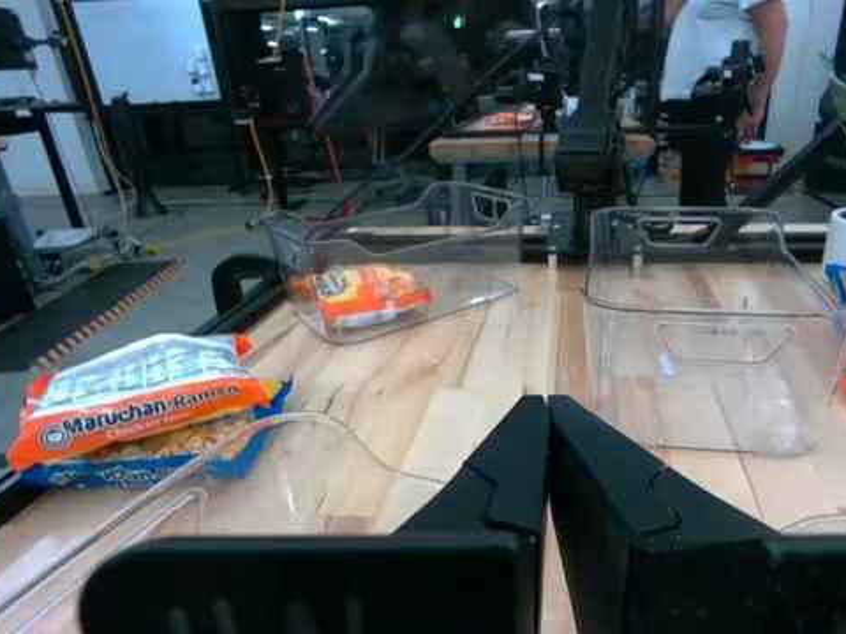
The gripper's vertical error to the yellow-and-blue noodle packet at (129, 465), expressed in its own frame, is 16 cm down.
The side-to-side move that centers the gripper on the yellow-and-blue noodle packet at (129, 465) is 24 cm left.
Depth-wise, along the approach, the yellow-and-blue noodle packet at (129, 465) lies in front of the fingers by 21 cm.
